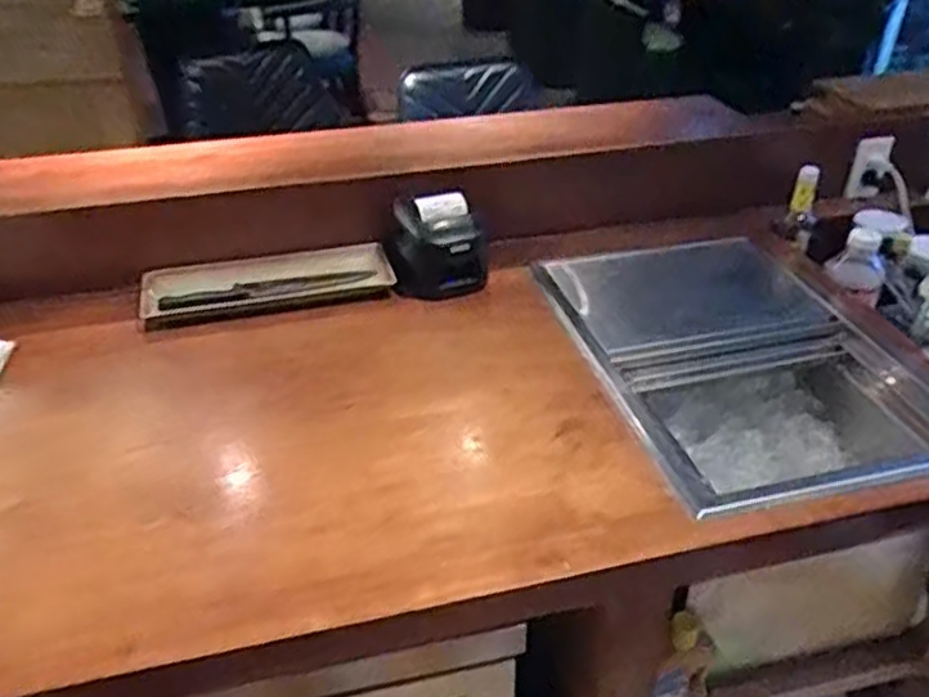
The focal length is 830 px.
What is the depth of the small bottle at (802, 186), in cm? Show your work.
Edges: (812, 164), (798, 214)
Physical size ~ 9.2 cm
Size in pixels = sqrt((812 - 798)**2 + (214 - 164)**2) = 52 px
Distance from the camera = focal length * physical size / size in pixels = 830 * 9.2 / 52 = 146.8 cm
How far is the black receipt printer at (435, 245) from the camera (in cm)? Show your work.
Edges: (435, 192), (435, 300)
Physical size ~ 17.9 cm
Size in pixels = 300 - 192 = 108 px
Distance from the camera = focal length * physical size / size in pixels = 830 * 17.9 / 108 = 137.6 cm
